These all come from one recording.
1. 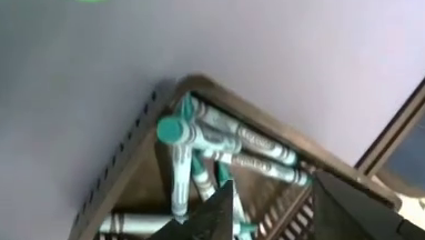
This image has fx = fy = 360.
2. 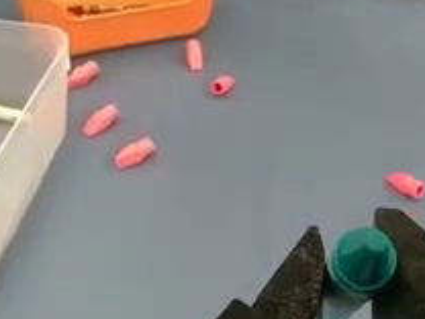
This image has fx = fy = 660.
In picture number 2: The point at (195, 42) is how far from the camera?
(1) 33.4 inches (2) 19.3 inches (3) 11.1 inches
(2) 19.3 inches

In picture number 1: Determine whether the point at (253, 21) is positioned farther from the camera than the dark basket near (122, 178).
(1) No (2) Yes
(2) Yes

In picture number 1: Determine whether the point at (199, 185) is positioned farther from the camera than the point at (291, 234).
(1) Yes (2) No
(2) No

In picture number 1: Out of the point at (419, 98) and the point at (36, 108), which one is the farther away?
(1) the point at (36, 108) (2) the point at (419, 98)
(2) the point at (419, 98)

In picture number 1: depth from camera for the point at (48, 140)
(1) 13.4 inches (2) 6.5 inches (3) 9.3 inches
(2) 6.5 inches

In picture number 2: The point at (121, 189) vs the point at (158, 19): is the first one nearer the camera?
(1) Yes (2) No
(1) Yes

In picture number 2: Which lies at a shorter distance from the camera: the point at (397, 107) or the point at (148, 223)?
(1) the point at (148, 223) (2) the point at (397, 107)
(1) the point at (148, 223)

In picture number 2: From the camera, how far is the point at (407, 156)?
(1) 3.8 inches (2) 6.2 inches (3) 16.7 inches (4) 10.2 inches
(3) 16.7 inches

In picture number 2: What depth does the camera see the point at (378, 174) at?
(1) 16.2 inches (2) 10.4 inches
(1) 16.2 inches

